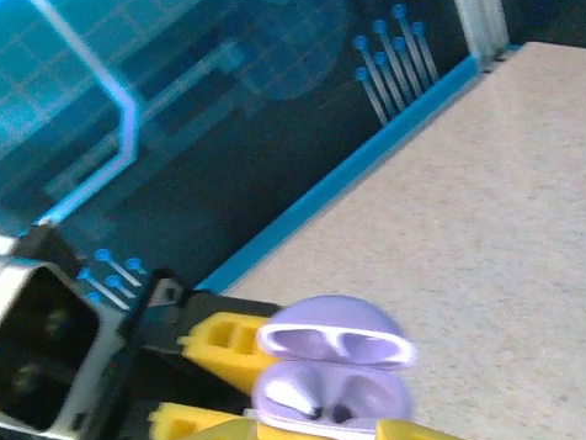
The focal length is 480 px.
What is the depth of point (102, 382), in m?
0.17
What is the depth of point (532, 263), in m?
0.48
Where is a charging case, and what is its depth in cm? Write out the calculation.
Position in the image: (337, 345)
Edges: (329, 436), (342, 296)
Apparent size = sqrt((342 - 329)^2 + (436 - 296)^2) = 141 px
True size ≈ 4.2 cm
Depth = focal length * true size / apparent size = 480 * 4.2 / 141 = 14.3 cm
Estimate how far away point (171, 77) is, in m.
0.59
